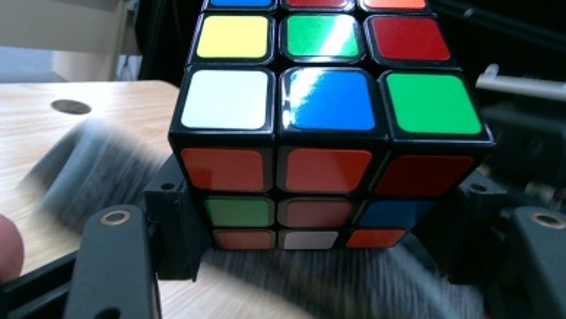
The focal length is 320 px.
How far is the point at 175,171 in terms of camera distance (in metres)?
0.08

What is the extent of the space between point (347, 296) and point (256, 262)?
3.9 centimetres

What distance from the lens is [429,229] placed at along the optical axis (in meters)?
0.09

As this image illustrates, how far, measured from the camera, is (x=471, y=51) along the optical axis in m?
1.03

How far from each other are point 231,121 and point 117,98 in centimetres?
54.1

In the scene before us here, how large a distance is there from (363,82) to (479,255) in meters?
0.05

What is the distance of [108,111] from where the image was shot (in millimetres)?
471

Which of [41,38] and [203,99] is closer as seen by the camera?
[203,99]

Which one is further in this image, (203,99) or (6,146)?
(6,146)

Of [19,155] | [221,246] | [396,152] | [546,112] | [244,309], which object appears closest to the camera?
[396,152]

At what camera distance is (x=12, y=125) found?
13.96 inches

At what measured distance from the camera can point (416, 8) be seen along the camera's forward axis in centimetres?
7.8

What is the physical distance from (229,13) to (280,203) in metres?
0.05

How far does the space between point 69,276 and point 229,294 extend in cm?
22.3

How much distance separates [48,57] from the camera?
5.750 ft

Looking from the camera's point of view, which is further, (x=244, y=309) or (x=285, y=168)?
(x=244, y=309)

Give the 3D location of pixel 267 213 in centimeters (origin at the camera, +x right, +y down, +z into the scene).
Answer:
(-0.4, 1.5, 8.6)

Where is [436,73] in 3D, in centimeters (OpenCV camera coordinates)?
(3.3, -1.8, 6.8)

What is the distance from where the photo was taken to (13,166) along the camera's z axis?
0.30 metres

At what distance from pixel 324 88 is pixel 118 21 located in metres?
1.99

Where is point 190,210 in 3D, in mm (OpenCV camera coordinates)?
(-23, 13, 78)

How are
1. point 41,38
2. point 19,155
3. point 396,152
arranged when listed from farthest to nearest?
point 41,38, point 19,155, point 396,152

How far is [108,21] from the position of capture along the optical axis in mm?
1633
